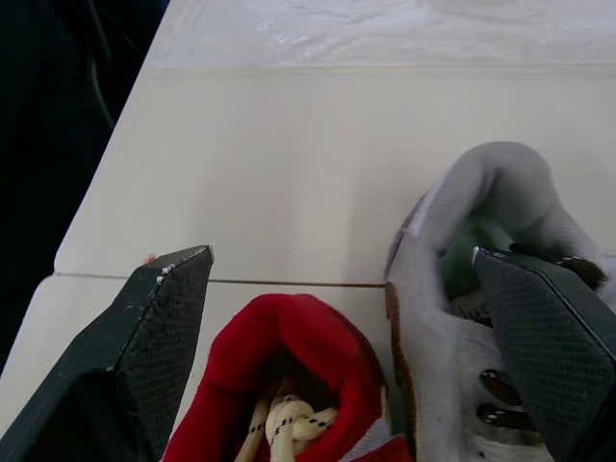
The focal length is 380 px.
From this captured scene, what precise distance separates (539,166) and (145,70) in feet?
0.95

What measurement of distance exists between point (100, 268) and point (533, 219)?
0.21 metres

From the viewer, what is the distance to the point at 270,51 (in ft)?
0.85

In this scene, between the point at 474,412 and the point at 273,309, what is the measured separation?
0.06 meters

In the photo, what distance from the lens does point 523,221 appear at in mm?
108

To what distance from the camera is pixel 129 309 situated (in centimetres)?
6.5

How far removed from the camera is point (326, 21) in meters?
0.26

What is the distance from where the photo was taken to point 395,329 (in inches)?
4.84

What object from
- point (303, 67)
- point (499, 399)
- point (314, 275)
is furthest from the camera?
point (303, 67)

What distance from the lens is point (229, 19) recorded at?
11.43 inches

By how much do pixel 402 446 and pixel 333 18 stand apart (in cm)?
25.5

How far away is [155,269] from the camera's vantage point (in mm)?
75

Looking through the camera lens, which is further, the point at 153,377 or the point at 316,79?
the point at 316,79

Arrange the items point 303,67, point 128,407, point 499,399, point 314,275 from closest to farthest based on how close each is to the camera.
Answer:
point 128,407, point 499,399, point 314,275, point 303,67

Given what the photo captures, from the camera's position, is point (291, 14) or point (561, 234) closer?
point (561, 234)

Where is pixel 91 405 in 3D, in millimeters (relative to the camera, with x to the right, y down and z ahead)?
(-32, 26, 56)

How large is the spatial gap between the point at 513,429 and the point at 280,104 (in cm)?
20.2

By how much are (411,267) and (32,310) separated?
0.21 m

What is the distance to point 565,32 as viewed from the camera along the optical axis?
0.20 meters

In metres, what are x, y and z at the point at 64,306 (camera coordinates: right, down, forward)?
(-0.136, 0.042, 0.208)

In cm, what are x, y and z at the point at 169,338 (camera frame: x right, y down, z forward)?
(-2.6, 2.0, 7.1)

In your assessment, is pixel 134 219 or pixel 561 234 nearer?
pixel 561 234

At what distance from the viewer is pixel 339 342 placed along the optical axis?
0.342 feet
